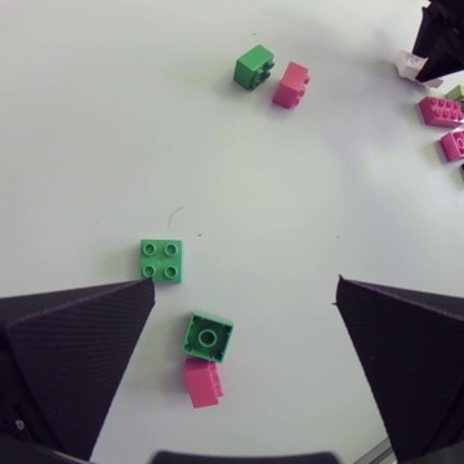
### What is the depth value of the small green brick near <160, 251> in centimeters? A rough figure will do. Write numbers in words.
twenty-one centimetres

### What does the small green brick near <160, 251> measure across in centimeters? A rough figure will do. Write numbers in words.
three centimetres

